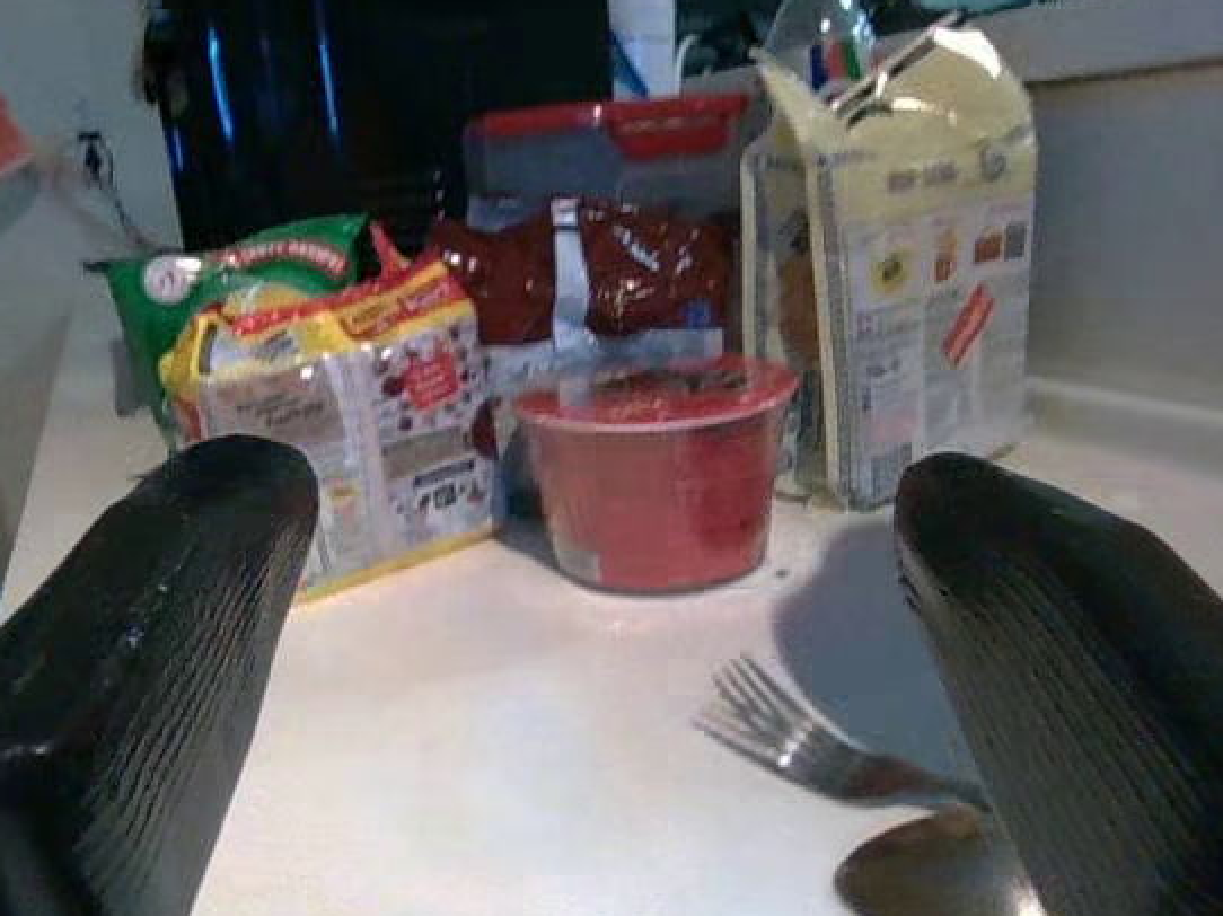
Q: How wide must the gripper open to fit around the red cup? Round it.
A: A gripper closing on the red cup needs an opening of about 0.10 metres.
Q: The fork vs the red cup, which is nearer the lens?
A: Out of the fork and the red cup, closest to the camera is the fork.
